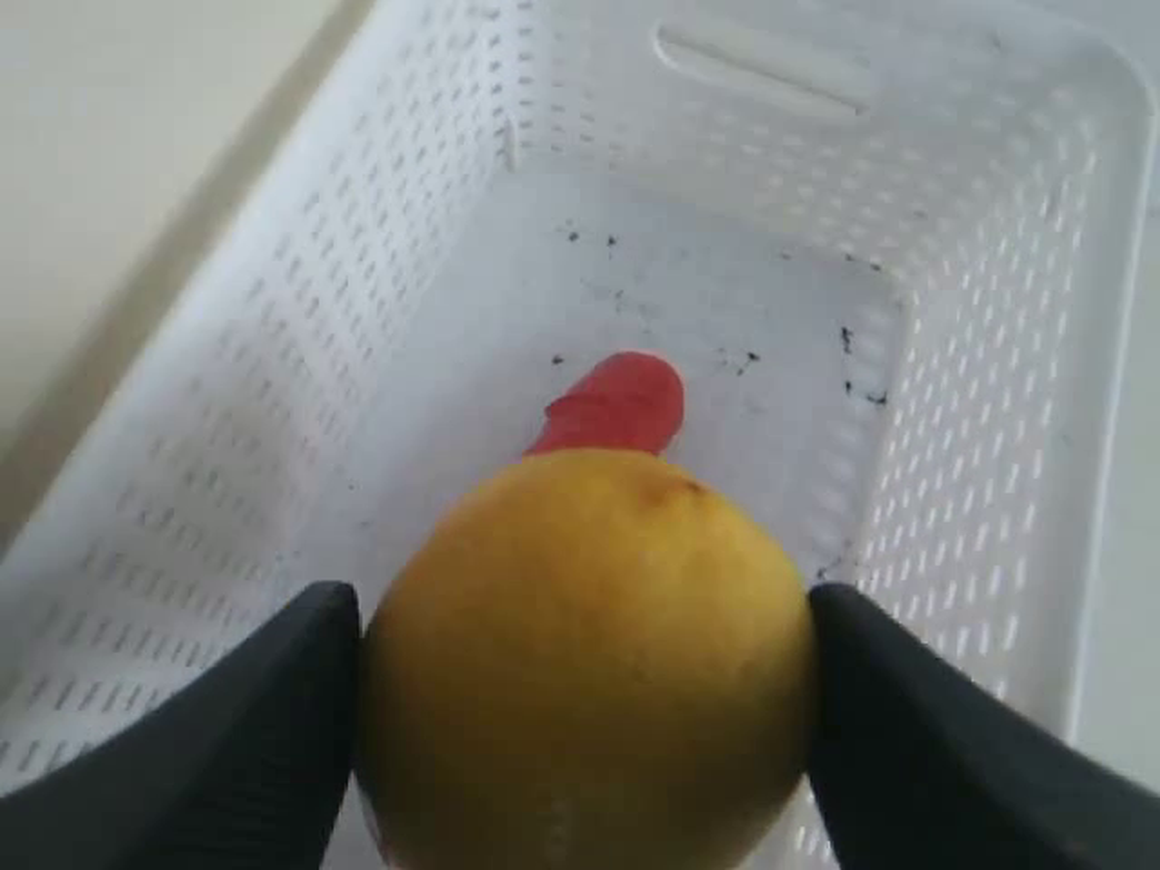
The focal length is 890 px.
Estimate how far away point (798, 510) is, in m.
0.22
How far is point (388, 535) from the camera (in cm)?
21.2
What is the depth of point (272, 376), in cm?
17.0
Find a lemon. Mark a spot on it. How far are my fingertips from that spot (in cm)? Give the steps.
Where the fingertips would meet: at (587, 650), depth ≈ 12.0 cm
Lemon: at (584, 669), depth ≈ 9.3 cm
Forward = object depth − fingertip depth = 9.3 − 12.0 = -2.7 cm
Right of the fingertips ≈ -0.1 cm
Down from the fingertips ≈ -0.6 cm
Total distance = √(forward² + right² + down²) = √((-2.7)² + (-0.1)² + (-0.6)²) = 2.8 cm
